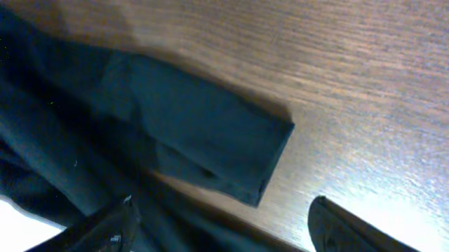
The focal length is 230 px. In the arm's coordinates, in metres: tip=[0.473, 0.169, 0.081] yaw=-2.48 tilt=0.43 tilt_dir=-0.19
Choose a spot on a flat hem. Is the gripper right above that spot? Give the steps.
Flat hem: pixel (269, 161)
Where the gripper would land: (251, 163)
Error right in the picture ≈ 0.012 m
Error up in the picture ≈ 0.002 m
Picture right, in the arm's axes = (cos(yaw), sin(yaw)) = (cos(-2.48), sin(-2.48)) = (-0.789, -0.614)
Picture up, in the arm's axes = (-sin(yaw), cos(yaw)) = (0.614, -0.789)
Move = error right * picture right + error up * picture up = 0.012 * (-0.789, -0.614) + 0.002 * (0.614, -0.789) = (-0.008, -0.009) m
Target = tip + move = (0.473, 0.169) + (-0.008, -0.009) = (0.465, 0.160) m
Distance to move = sqrt((-0.008)^2 + (-0.009)^2) = 0.012 m
Lined up (within 0.02 m)? 0.012 < 0.02, so yes
